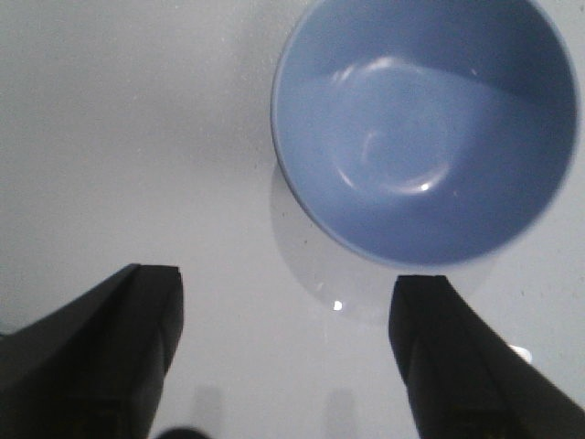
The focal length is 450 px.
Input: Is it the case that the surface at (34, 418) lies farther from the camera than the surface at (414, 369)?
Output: No.
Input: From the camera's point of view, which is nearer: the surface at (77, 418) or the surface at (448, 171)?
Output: Weighing the surface at (77, 418) against the surface at (448, 171) for camera distance, the nearer is the surface at (77, 418).
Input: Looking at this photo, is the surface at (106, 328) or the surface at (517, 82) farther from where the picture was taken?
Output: Of the surface at (106, 328) and the surface at (517, 82), the one with the larger depth is the surface at (517, 82).
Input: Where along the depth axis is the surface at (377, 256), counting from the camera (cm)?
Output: The depth of the surface at (377, 256) is 19.6 centimetres.
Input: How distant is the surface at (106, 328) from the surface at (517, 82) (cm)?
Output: The surface at (517, 82) and the surface at (106, 328) are 21.4 centimetres apart.
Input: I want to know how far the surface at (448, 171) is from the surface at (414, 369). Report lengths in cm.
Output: The estimated distance from the surface at (414, 369) to the surface at (448, 171) is 17.5 centimetres.
